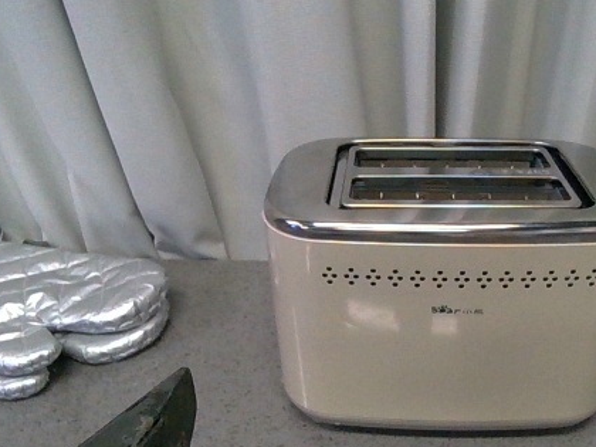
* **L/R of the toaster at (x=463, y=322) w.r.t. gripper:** right
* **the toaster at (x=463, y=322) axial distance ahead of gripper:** 212 mm
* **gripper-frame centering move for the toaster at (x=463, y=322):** right by 49 mm / down by 145 mm
